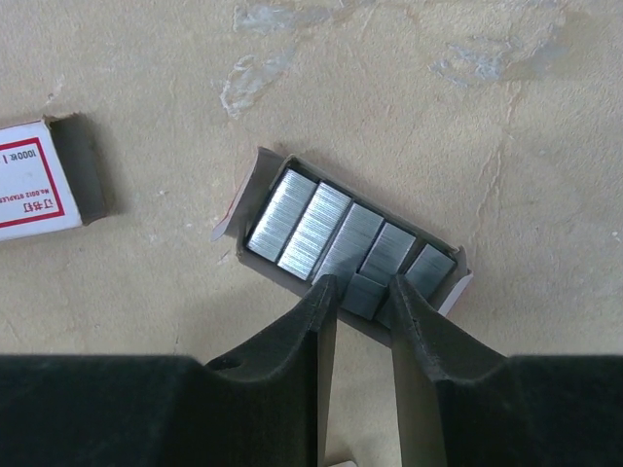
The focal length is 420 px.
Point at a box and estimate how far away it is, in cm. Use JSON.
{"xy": [17, 198], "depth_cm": 14.3}
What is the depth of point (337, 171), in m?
0.154
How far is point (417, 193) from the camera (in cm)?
15.4
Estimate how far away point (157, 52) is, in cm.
14.7
